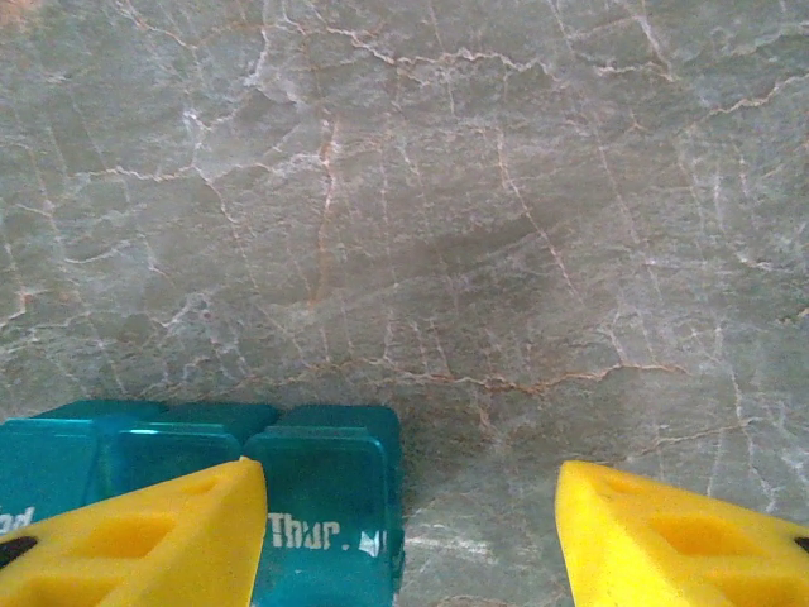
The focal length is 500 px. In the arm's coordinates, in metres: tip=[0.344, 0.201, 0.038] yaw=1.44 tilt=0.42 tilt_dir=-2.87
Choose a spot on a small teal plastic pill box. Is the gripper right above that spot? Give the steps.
Small teal plastic pill box: at (333, 553)
Going straight down, the gripper lands at: (426, 445)
Error right in the image ≈ -0.015 m
Error up in the image ≈ -0.014 m
Image right, in the arm's axes = (cos(yaw), sin(yaw)) = (cos(1.44), sin(1.44)) = (0.130, 0.991)
Image up, in the arm's axes = (-sin(yaw), cos(yaw)) = (-0.991, 0.130)
Move = error right × image right + error up × image up = -0.015 × (0.130, 0.991) + (-0.014) × (-0.991, 0.130) = (0.012, -0.017) m
Goal = tip + move = (0.344, 0.201) + (0.012, -0.017) = (0.356, 0.184) m
Distance to move = √(0.012² + (-0.017)²) = 0.021 m
Lined up (within 0.02 m)? 0.021 ≥ 0.02, so no
